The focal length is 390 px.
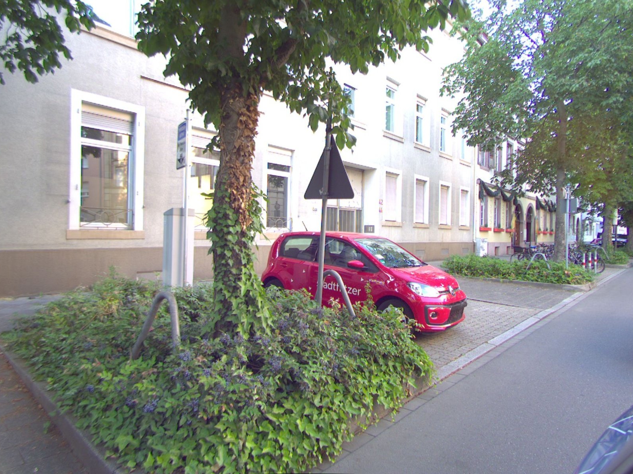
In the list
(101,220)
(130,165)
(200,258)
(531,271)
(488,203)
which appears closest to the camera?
(101,220)

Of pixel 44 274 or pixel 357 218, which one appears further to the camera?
pixel 357 218

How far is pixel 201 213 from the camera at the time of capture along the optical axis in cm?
998

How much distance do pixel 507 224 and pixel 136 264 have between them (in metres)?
24.9

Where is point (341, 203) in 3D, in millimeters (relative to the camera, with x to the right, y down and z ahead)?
(930, -1205, 14587)

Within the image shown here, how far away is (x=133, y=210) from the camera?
8.42 m

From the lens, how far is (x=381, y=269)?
5.72 meters

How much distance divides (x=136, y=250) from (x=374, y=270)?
5367mm

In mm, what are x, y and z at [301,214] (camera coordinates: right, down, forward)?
(-470, -670, 12141)

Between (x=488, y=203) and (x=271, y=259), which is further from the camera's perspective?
(x=488, y=203)

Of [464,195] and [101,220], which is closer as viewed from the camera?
[101,220]

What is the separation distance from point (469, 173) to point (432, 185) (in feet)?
14.7

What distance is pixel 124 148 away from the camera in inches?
330

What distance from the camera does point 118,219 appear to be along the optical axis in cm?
830

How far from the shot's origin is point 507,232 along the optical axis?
88.2ft

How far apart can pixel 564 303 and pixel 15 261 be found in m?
11.2

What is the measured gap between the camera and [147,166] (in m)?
8.55

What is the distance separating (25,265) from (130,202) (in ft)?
7.55

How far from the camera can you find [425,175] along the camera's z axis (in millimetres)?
18044

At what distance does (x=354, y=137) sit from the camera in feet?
10.5

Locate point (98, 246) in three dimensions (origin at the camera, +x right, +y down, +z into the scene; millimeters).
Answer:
(-4422, 187, 7849)

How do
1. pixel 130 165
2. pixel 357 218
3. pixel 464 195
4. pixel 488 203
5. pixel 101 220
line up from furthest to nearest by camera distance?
pixel 488 203 → pixel 464 195 → pixel 357 218 → pixel 130 165 → pixel 101 220

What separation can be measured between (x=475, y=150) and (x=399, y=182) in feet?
28.0
